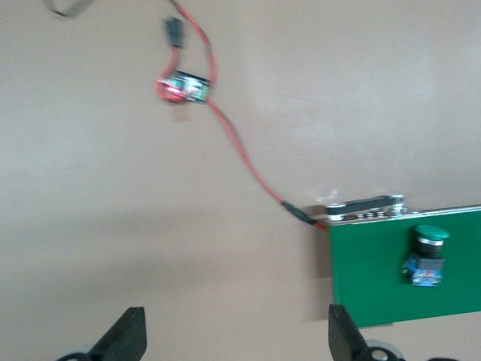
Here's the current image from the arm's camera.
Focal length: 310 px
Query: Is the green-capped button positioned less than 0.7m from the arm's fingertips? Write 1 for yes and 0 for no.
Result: 1
